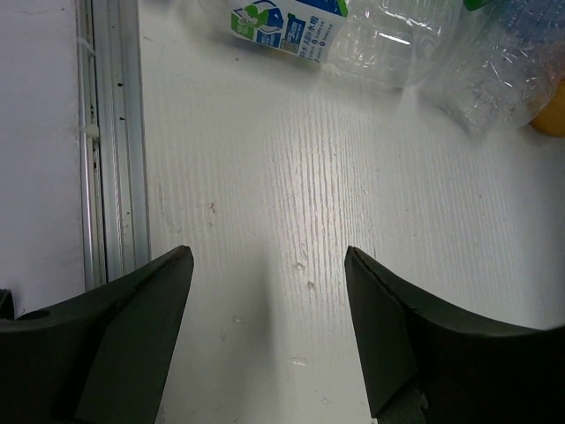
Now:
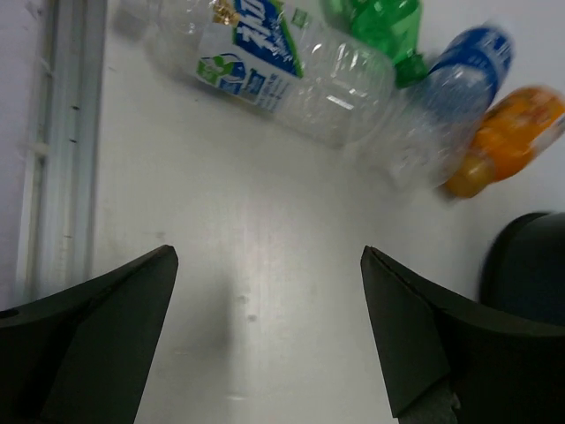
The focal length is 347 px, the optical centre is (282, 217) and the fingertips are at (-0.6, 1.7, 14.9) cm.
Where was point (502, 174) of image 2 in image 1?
out of view
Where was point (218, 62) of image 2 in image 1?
[252, 12]
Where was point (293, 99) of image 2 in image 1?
[340, 42]
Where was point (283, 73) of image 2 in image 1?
[324, 14]
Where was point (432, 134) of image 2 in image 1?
[514, 62]
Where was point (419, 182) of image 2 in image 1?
[498, 123]
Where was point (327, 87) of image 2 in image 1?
[379, 22]
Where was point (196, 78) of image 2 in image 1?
[232, 34]
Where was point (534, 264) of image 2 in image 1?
out of view
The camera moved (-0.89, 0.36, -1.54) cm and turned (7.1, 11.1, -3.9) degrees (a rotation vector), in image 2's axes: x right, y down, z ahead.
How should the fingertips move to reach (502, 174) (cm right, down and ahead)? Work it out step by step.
Match in image 1: out of view, so can't triangulate
Depth by eye ≈ 30.7 cm
Right of the camera ≈ 19.7 cm
Down from the camera ≈ -3.8 cm
From the fingertips = (right, down, depth) - fingertips = (19.7, -3.8, 30.7) - (-0.6, 1.7, 14.9) = (20.3, -5.5, 15.8) cm
Would closing now pinch that exact spot? no
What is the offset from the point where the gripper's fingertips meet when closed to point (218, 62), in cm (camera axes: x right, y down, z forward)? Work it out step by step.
Match in image 1: (252, 12)
Lens distortion: small
With the camera's turn undone = (252, 12) rotated by (-7.1, -11.1, 3.9) degrees = (199, 57)
Shift in x = 199 - 218 = -19 px
Pixels from centre = 199 - 282 = -83 px
Depth = (focal length × move right - pixels from centre × move ahead) / shift = (347 × (-0.89) - (-83) × (-1.54)) / (-19) = (-308.83 - 127.82) / (-19) = -436.65 / (-19) = 23.0 cm
Right of the camera = (x - centre x) × depth / focal length = (218 - 282) × 23.0 / 347 = -4.2 cm
Down from the camera = (y - centre y) × depth / focal length = (62 - 217) × 23.0 / 347 = -10.3 cm
From the fingertips = (right, down, depth) - fingertips = (-4.2, -10.3, 23.0) - (-0.6, 1.7, 14.9) = (-3.6, -12.0, 8.1) cm
Would closing now pinch that exact spot? no
